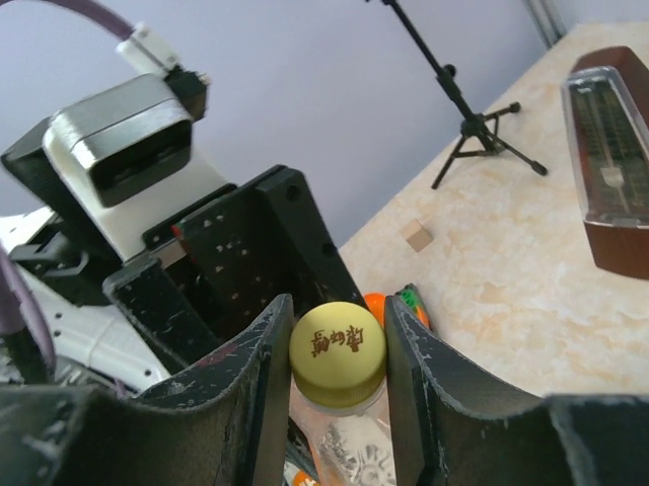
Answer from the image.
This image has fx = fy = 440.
Seen from the camera, of the spot at x=58, y=157 and the spot at x=125, y=257 the further one is the spot at x=125, y=257.
The spot at x=77, y=223 is at a depth of 25.3 cm.
From the look of it, the spot at x=604, y=41 is 65.2 cm from the camera.
Relative to the spot at x=37, y=139, the spot at x=251, y=166 is further back by 53.1 cm.
The real-world distance between the spot at x=77, y=223 and the spot at x=58, y=157 is approximately 9.4 cm.
The spot at x=218, y=386 has a depth from the camera of 7.7 cm.
